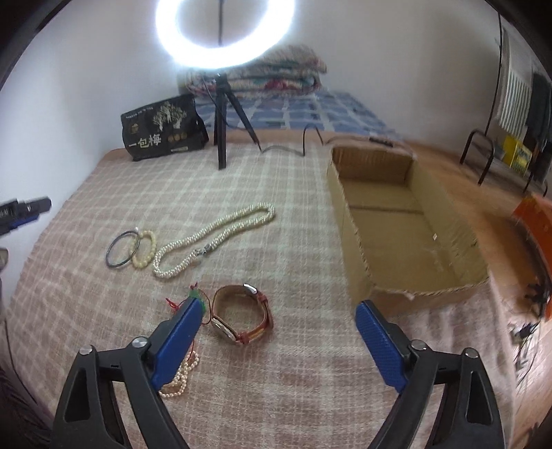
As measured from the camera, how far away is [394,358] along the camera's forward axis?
0.063 m

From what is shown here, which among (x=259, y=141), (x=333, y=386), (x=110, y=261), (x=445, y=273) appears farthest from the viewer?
(x=259, y=141)

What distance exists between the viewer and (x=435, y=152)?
1.324 meters

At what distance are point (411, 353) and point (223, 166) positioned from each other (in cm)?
41.8

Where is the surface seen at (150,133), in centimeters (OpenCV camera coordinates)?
(-32.9, -27.4, 42.6)

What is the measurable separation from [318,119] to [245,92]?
547 millimetres

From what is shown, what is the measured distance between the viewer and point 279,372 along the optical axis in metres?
0.163

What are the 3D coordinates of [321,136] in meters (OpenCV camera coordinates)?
(0.113, -0.267, 0.498)

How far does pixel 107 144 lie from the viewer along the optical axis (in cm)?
50.8

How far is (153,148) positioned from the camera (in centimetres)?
44.8

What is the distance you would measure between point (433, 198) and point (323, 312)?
251 millimetres

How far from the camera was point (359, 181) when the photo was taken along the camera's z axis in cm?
34.2

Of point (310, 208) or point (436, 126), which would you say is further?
point (436, 126)

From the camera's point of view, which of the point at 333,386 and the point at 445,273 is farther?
the point at 445,273

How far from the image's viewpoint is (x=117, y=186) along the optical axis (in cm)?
38.4

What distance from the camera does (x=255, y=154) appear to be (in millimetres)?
431

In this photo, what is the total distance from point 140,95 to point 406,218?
1019 millimetres

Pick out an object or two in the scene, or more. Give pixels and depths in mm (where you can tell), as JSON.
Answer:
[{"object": "red-corded green charm", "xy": [195, 295]}, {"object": "cardboard box", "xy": [407, 221], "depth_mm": 279}, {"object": "plaid blanket", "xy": [276, 193], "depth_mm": 333}, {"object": "watch", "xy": [242, 318], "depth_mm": 200}, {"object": "small pearl bracelet", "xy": [181, 376]}]
